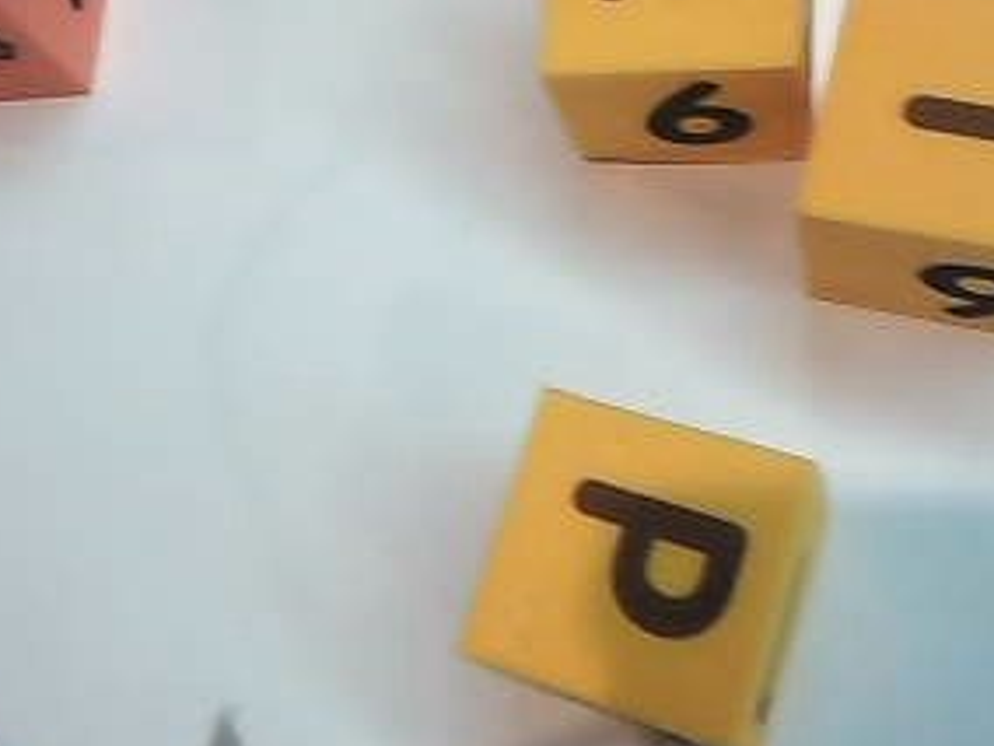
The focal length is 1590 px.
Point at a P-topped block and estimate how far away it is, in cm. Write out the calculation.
Pixel: (652, 551)
Edge pixels: (499, 534), (796, 616)
Size in the image = √((796 - 499)² + (616 - 534)²) = 308 px
Physical size ≈ 5.2 cm
Distance = focal length × physical size / size in the image = 1590 × 5.2 / 308 = 26.8 cm
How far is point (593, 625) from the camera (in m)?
0.27
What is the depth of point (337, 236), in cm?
36.9
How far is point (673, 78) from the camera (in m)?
0.31
